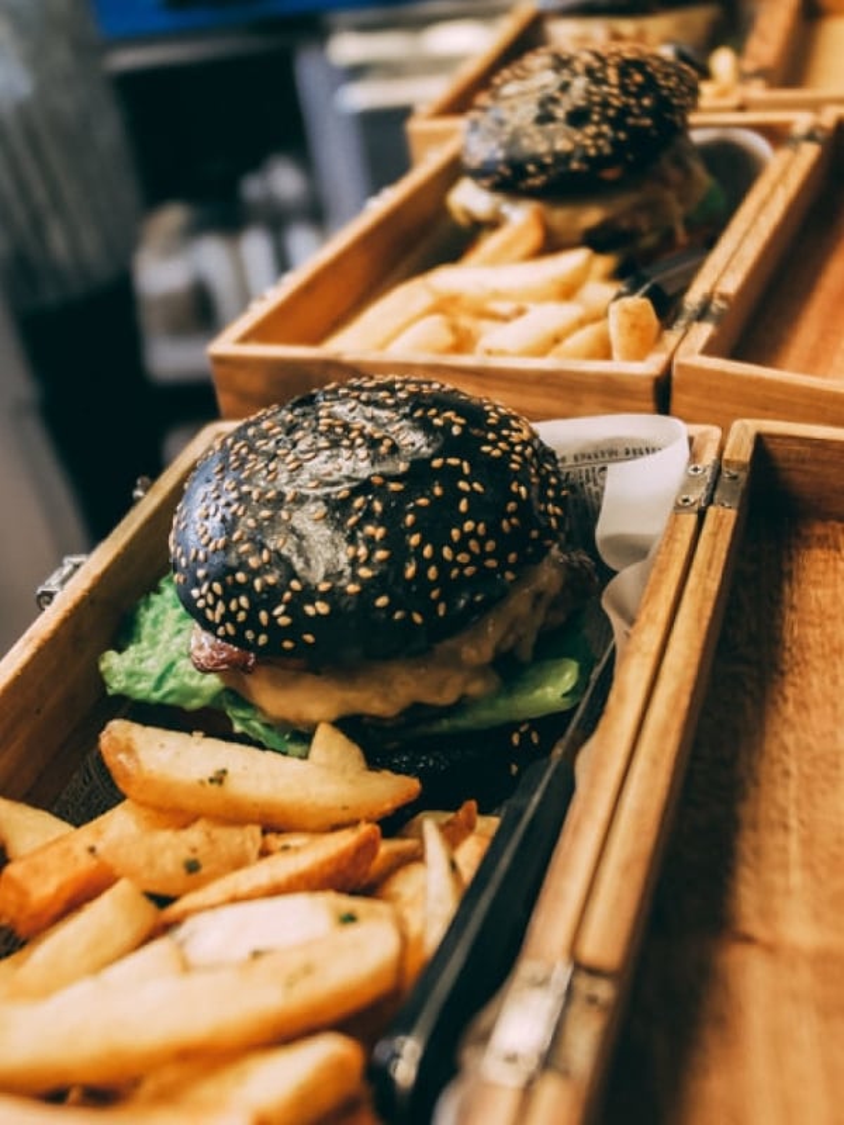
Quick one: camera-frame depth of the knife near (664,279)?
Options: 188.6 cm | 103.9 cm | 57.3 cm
57.3 cm
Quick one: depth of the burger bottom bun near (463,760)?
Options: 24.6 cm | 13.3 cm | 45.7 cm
45.7 cm
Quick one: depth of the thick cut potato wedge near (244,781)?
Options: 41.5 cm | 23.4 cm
41.5 cm
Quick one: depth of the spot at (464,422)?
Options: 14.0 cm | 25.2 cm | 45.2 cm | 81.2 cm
45.2 cm
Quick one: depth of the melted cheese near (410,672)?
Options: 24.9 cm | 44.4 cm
44.4 cm
